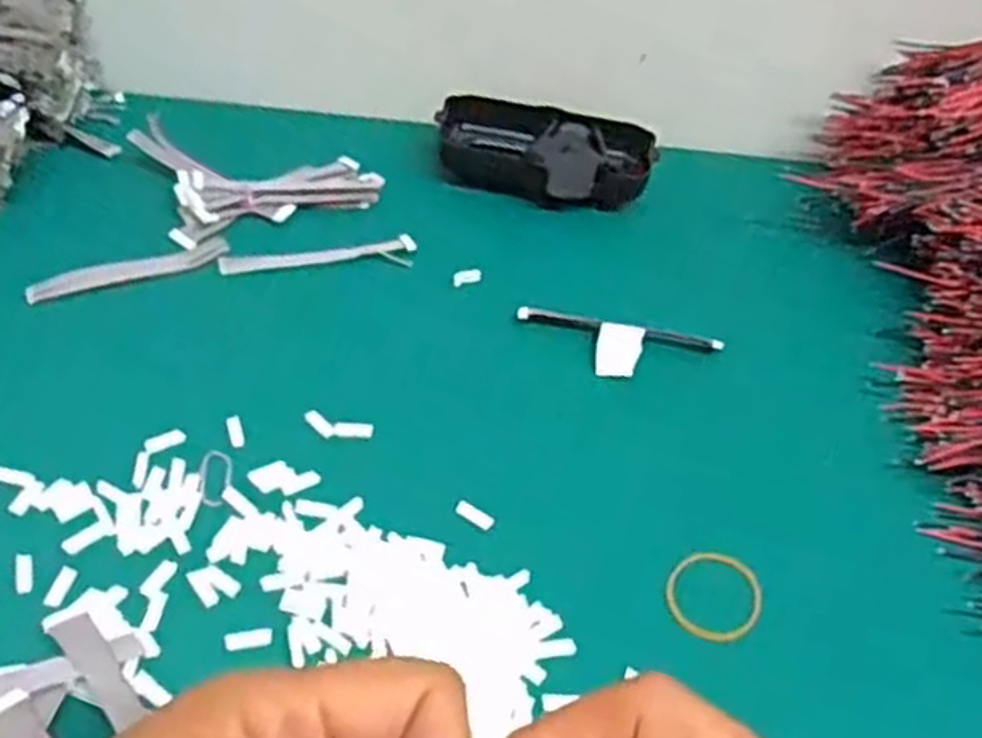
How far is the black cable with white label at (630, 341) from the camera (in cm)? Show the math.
Edges: (515, 314), (723, 349)
Physical span ≈ 9.0 cm
Apparent span = √((723 - 515)² + (349 - 314)²) = 211 px
Focal length ≈ 1030 px
Distance from the camera = focal length × physical span / apparent span = 1030 × 9.0 / 211 = 43.9 cm
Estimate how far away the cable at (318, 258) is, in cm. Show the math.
Edges: (217, 260), (416, 249)
Physical span ≈ 9.1 cm
Apparent span = √((416 - 217)² + (260 - 249)²) = 199 px
Distance from the camera = focal length × physical span / apparent span = 1030 × 9.1 / 199 = 47.1 cm
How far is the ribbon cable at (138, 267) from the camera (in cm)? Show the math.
Edges: (24, 295), (228, 249)
Physical span ≈ 9.1 cm
Apparent span = √((228 - 24)² + (295 - 249)²) = 209 px
Distance from the camera = focal length × physical span / apparent span = 1030 × 9.1 / 209 = 44.8 cm
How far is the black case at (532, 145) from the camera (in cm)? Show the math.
Edges: (434, 119), (655, 164)
Physical span ≈ 11.5 cm
Apparent span = √((655 - 434)² + (164 - 119)²) = 226 px
Distance from the camera = focal length × physical span / apparent span = 1030 × 11.5 / 226 = 52.4 cm
